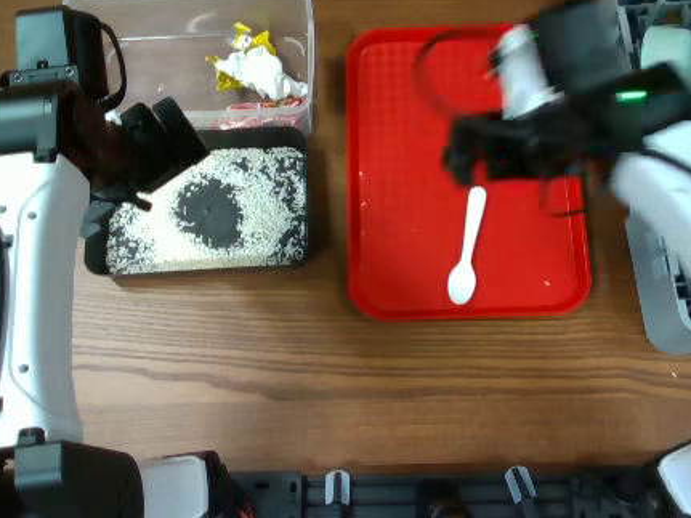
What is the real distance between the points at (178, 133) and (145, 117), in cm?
3.3
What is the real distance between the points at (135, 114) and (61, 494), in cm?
36.2
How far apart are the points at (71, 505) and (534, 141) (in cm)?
43.9
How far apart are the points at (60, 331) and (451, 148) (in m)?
0.40
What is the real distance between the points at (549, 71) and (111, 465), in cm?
42.2
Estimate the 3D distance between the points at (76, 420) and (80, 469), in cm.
3.8
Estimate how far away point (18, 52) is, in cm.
52.7
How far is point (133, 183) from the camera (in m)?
0.64
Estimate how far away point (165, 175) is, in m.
0.66
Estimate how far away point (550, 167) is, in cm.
65.0
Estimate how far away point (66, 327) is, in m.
0.45
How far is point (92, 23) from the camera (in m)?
0.56
